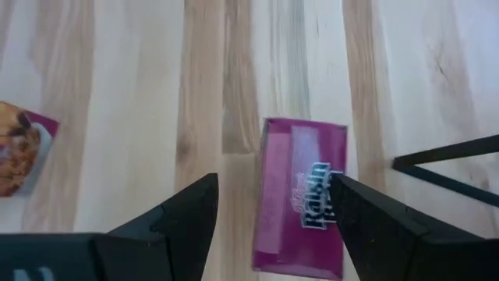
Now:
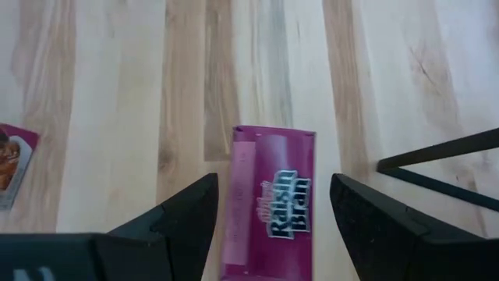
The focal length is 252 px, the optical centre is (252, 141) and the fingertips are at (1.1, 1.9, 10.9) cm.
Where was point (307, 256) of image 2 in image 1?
[339, 246]
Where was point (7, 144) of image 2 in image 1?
[28, 130]
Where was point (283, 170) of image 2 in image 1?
[317, 162]
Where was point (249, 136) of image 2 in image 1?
[281, 128]
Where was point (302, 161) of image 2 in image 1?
[334, 153]
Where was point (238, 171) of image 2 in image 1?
[271, 162]
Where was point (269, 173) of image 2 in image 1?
[302, 165]
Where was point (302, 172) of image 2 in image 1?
[334, 164]
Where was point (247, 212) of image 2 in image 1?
[281, 202]
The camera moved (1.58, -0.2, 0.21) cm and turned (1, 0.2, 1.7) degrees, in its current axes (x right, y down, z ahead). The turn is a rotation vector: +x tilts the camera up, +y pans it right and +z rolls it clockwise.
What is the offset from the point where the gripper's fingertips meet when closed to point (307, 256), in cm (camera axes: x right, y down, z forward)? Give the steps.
In image 1: (339, 246)
Lens distortion: small
Corrected for the turn = (339, 246) rotated by (-1, -0.2, -1.7) degrees = (342, 248)
Disparity in x = 342 − 307 = 35 px
Pixels from centre = 342 − 252 = 90 px
Depth = (focal length × move right − pixels from centre × move ahead) / disparity = (252 × 1.58 − 90 × 0.21) / 35 = (398.16 − 18.9) / 35 = 379.26 / 35 = 10.8 cm
Right of the camera = (x − centre x) × depth / focal length = (307 − 252) × 10.8 / 252 = 2.4 cm
Down from the camera = (y − centre y) × depth / focal length = (256 − 141) × 10.8 / 252 = 4.9 cm
Offset = (right, down, depth) − fingertips = (2.4, 4.9, 10.8) − (1.1, 1.9, 10.9) = (1.3, 3.0, -0.1) cm
Would closing now pinch that exact spot? no
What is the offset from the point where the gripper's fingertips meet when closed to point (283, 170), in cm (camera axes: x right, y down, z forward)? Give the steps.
In image 1: (317, 162)
Lens distortion: small
Corrected for the turn = (317, 162) rotated by (-1, -0.2, -1.7) degrees = (317, 164)
Disparity in x = 317 − 283 = 34 px
Pixels from centre = 317 − 252 = 65 px
Depth = (focal length × move right − pixels from centre × move ahead) / disparity = (252 × 1.58 − 65 × 0.21) / 34 = (398.16 − 13.65) / 34 = 384.51 / 34 = 11.3 cm
Right of the camera = (x − centre x) × depth / focal length = (283 − 252) × 11.3 / 252 = 1.4 cm
Down from the camera = (y − centre y) × depth / focal length = (170 − 141) × 11.3 / 252 = 1.3 cm
Offset = (right, down, depth) − fingertips = (1.4, 1.3, 11.3) − (1.1, 1.9, 10.9) = (0.3, -0.6, 0.4) cm
Would closing now pinch that exact spot? maybe
